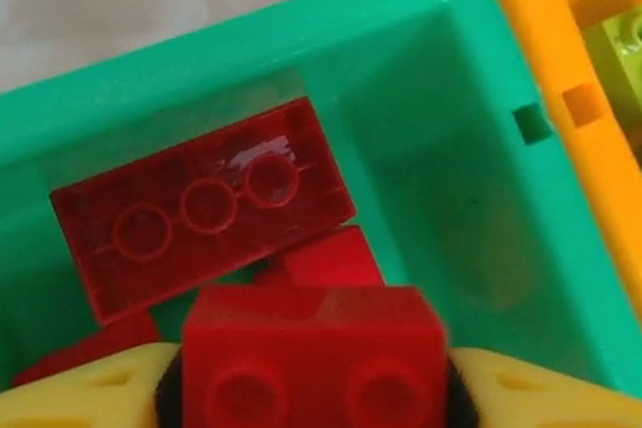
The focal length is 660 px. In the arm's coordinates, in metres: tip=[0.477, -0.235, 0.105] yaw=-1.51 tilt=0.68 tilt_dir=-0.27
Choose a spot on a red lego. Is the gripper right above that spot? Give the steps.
Red lego: at (315, 391)
Spot straight below the gripper: (315, 379)
Error right in the picture ≈ -0.004 m
Error up in the picture ≈ 0.001 m
Picture right, in the arm's axes = (cos(yaw), sin(yaw)) = (cos(-1.51), sin(-1.51)) = (0.061, -0.998)
Picture up, in the arm's axes = (-sin(yaw), cos(yaw)) = (0.998, 0.061)
Move = error right × picture right + error up × picture up = -0.004 × (0.061, -0.998) + 0.001 × (0.998, 0.061) = (0.001, 0.004) m
Target = tip + move = (0.477, -0.235) + (0.001, 0.004) = (0.478, -0.231) m
Distance to move = √(0.001² + 0.004²) = 0.004 m
Lined up (within 0.02 m)? 0.004 < 0.02, so yes
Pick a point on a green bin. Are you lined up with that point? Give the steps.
Green bin: at (456, 108)
Spot straight below the gripper: (315, 379)
Error right in the picture ≈ 0.032 m
Error up in the picture ≈ 0.045 m
Picture right, in the arm's axes = (cos(yaw), sin(yaw)) = (cos(-1.51), sin(-1.51)) = (0.061, -0.998)
Picture up, in the arm's axes = (-sin(yaw), cos(yaw)) = (0.998, 0.061)
Move = error right × picture right + error up × picture up = 0.032 × (0.061, -0.998) + 0.045 × (0.998, 0.061) = (0.047, -0.029) m
Target = tip + move = (0.477, -0.235) + (0.047, -0.029) = (0.524, -0.264) m
Distance to move = √(0.047² + (-0.029)²) = 0.055 m
Lined up (within 0.02 m)? 0.055 ≥ 0.02, so no
